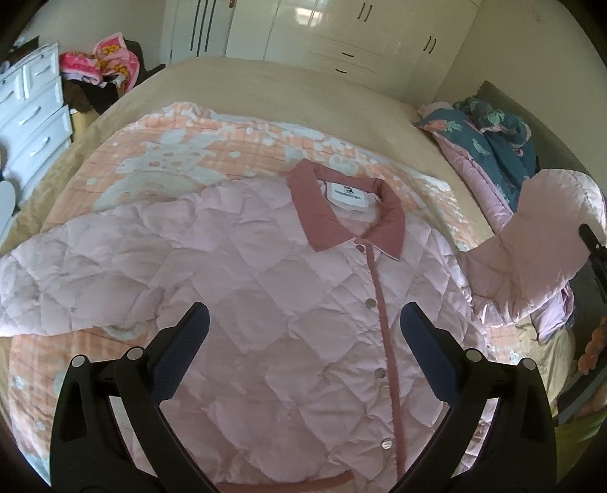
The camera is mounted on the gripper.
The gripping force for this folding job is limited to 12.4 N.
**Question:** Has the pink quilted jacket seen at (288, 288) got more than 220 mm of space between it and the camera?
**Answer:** yes

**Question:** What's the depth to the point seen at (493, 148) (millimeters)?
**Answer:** 820 mm

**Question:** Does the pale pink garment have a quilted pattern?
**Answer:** Yes, it does.

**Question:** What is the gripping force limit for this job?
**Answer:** The gripping force limit is 12.4 N.

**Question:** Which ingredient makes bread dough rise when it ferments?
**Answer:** Yeast.

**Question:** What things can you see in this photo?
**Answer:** I can see a pink quilted jacket, a bed with an orange patterned cover, white cabinets, a white set of drawers, some folded bedding and black gripper fingers.

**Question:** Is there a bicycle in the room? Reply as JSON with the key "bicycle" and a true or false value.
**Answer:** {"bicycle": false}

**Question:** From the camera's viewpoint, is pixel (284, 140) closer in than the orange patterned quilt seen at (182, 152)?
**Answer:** no

